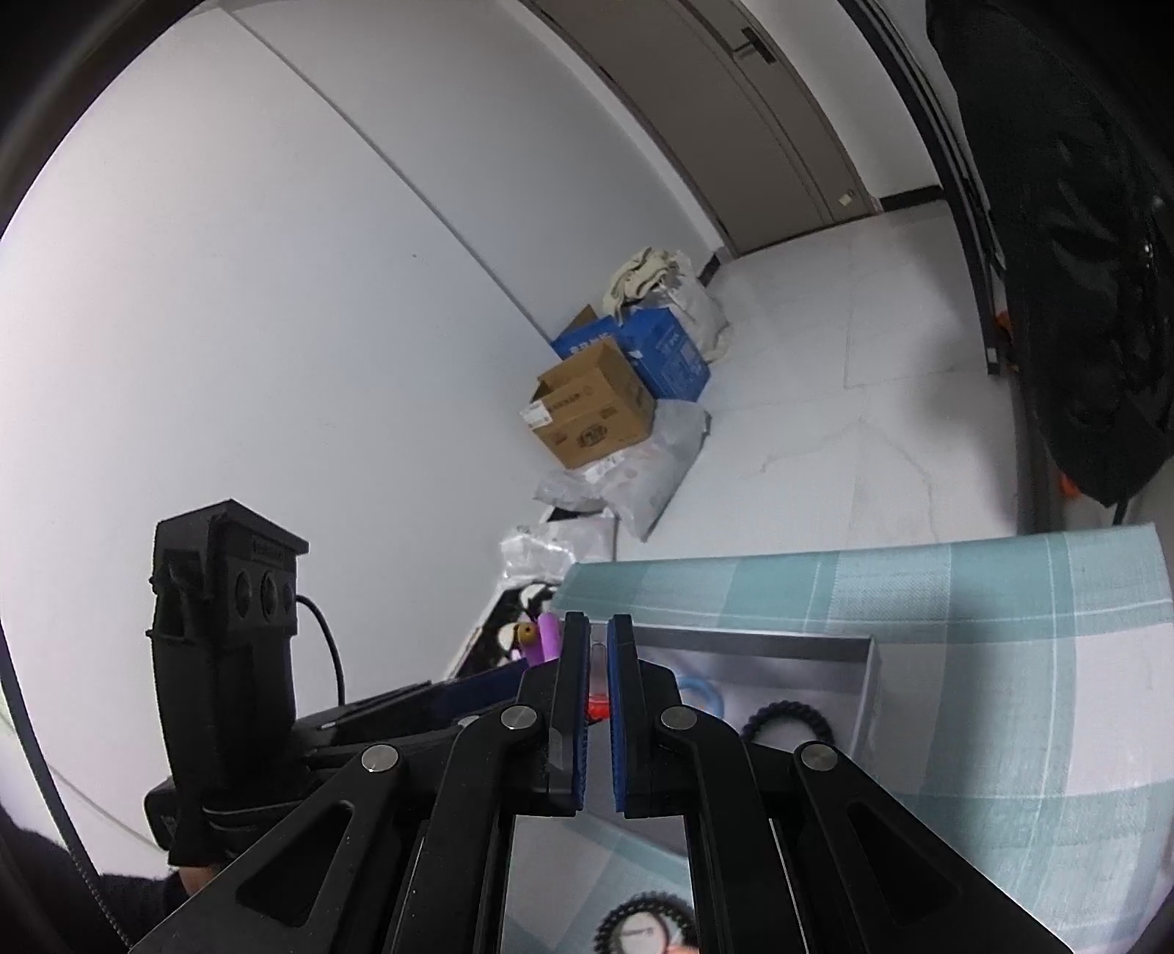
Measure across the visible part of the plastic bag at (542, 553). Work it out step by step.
Physical size ≈ 27.8 cm
Opposite edges: (502, 559), (614, 543)
Size in pixels = √((614 − 502)² + (559 − 543)²) = 113 px
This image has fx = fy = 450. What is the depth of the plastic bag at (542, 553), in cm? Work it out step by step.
Distance = focal length × physical size ÷ size in pixels = 450 × 27.8 ÷ 113 = 110.7 cm
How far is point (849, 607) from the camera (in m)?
0.22
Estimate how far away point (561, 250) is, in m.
1.34
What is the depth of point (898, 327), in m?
0.95
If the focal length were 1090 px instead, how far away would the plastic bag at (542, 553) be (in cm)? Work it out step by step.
Distance = focal length × physical size ÷ size in pixels = 1090 × 27.8 ÷ 113 = 268.2 cm
